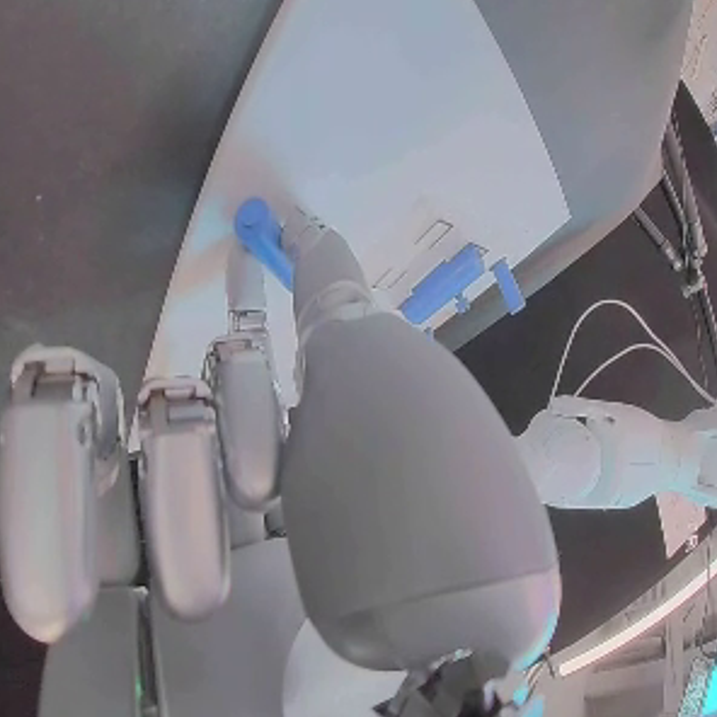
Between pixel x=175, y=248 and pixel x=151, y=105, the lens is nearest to pixel x=151, y=105.
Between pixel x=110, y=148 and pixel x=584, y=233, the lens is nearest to pixel x=110, y=148.
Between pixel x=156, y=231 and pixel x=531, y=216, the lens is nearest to pixel x=156, y=231.
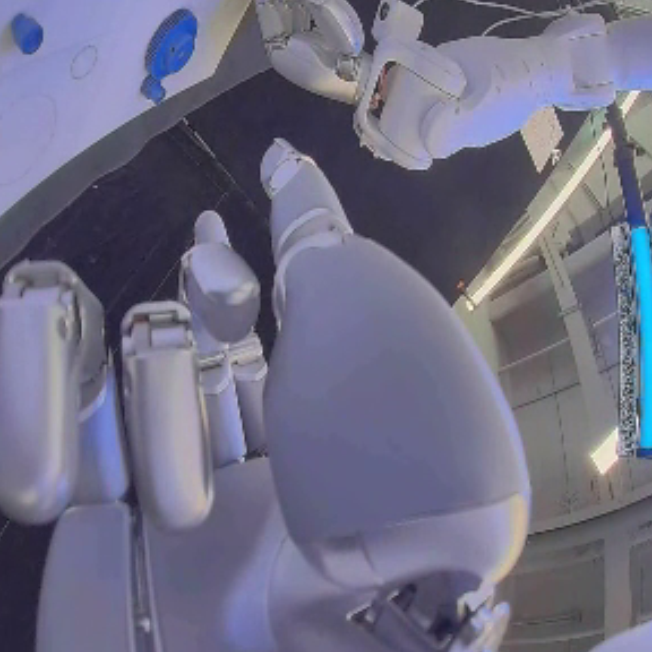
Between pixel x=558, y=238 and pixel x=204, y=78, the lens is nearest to pixel x=204, y=78.
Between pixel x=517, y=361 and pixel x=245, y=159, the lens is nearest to pixel x=245, y=159.
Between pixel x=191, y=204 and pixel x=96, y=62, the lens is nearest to pixel x=96, y=62.
